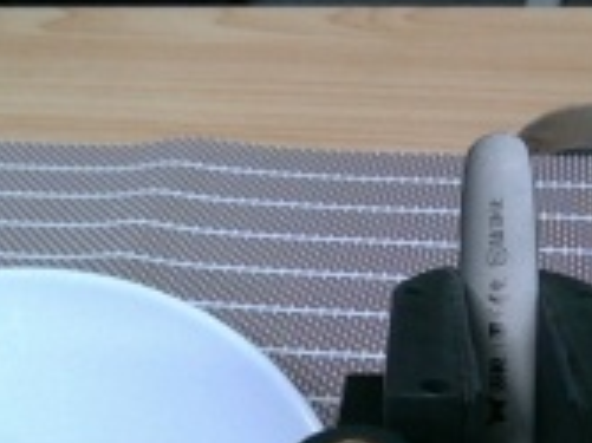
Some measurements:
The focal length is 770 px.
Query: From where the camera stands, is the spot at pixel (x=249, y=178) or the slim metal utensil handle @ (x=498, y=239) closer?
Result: the slim metal utensil handle @ (x=498, y=239)
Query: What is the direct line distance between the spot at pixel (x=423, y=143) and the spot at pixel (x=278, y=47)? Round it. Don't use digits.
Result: eight centimetres
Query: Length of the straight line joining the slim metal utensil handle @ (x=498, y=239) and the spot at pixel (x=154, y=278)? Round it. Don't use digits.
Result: fourteen centimetres
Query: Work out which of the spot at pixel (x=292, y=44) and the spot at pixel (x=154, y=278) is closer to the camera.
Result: the spot at pixel (x=154, y=278)
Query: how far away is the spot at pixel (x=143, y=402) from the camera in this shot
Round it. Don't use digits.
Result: seventeen centimetres
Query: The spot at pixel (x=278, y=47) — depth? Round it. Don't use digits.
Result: twenty-nine centimetres
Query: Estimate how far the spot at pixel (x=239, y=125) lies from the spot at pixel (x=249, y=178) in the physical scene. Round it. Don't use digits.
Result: three centimetres
